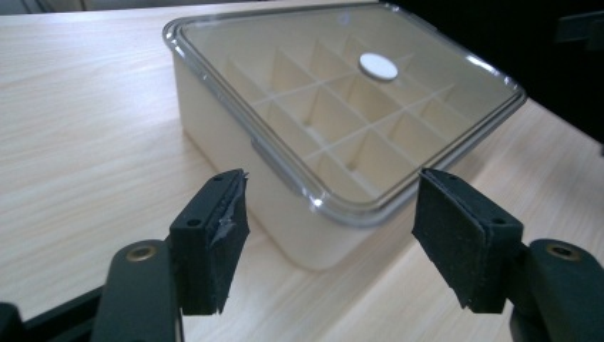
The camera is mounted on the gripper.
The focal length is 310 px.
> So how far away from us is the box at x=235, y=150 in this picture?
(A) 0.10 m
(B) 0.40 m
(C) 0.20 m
(C) 0.20 m
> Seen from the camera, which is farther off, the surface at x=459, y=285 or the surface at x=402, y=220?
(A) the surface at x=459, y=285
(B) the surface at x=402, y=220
(B) the surface at x=402, y=220
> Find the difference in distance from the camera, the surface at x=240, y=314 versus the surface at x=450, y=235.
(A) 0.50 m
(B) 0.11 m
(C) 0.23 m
(B) 0.11 m
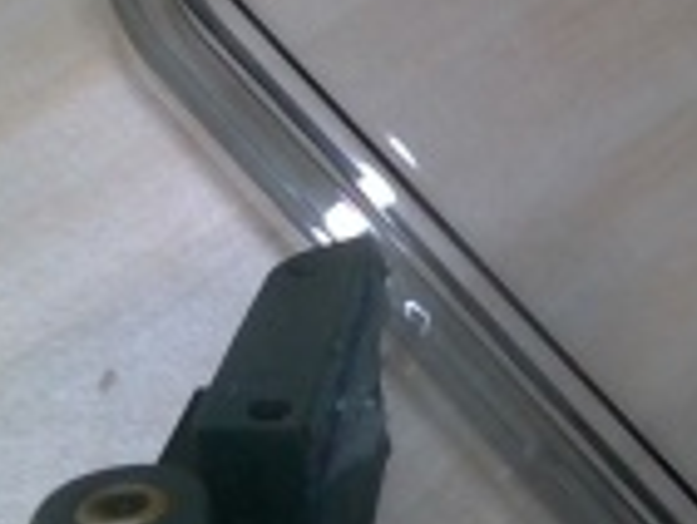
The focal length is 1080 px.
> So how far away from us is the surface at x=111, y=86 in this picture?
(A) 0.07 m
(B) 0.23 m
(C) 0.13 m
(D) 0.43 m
(C) 0.13 m
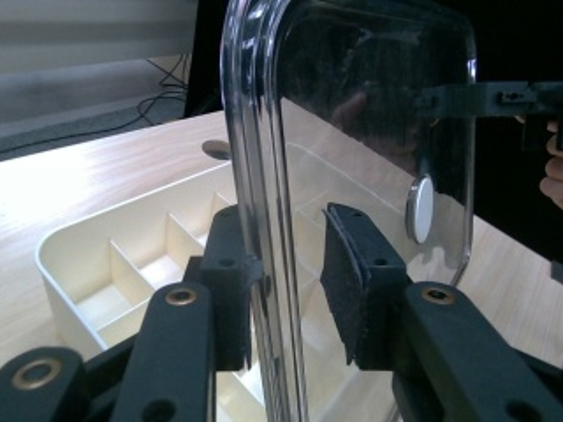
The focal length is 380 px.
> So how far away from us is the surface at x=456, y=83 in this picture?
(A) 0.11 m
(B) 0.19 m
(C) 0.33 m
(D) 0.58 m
(C) 0.33 m
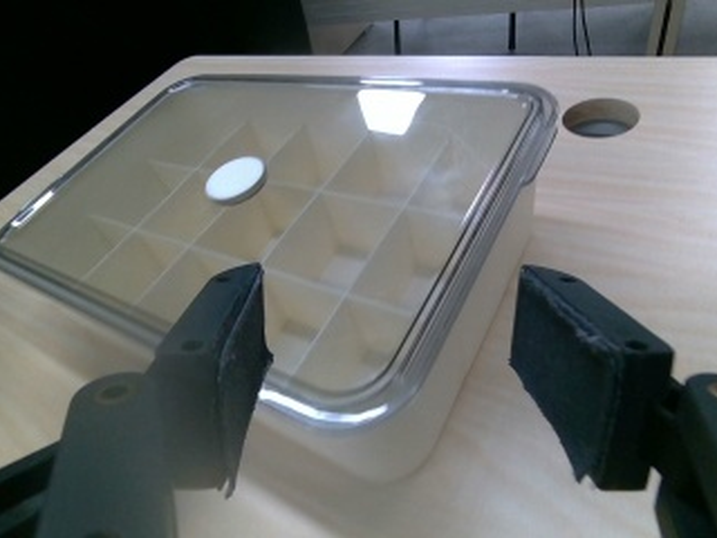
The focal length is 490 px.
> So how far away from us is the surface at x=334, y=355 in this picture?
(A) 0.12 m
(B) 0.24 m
(B) 0.24 m
